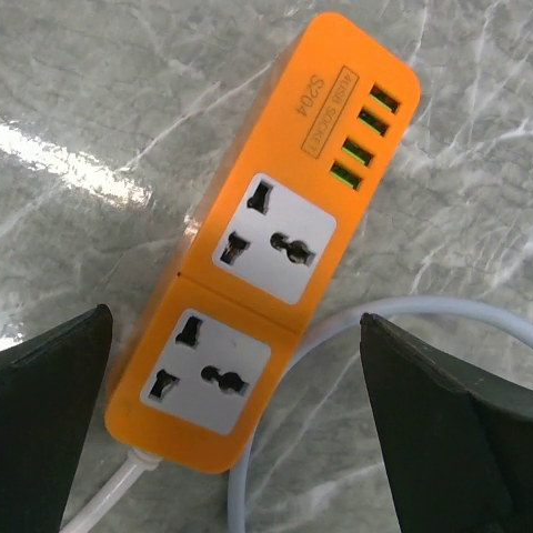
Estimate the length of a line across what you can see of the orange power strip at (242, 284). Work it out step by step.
True size ~ 15.7 cm
Endpoints: (155, 453), (370, 38)
Apparent size = sqrt((370 - 155)**2 + (453 - 38)**2) = 467 px
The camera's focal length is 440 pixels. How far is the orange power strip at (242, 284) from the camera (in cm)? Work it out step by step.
Distance = focal length * true size / apparent size = 440 * 15.7 / 467 = 14.8 cm
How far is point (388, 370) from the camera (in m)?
0.120
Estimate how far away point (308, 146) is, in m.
0.146
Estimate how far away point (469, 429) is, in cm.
7.5
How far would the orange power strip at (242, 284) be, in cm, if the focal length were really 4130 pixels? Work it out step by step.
Distance = focal length * true size / apparent size = 4130 * 15.7 / 467 = 138.8 cm
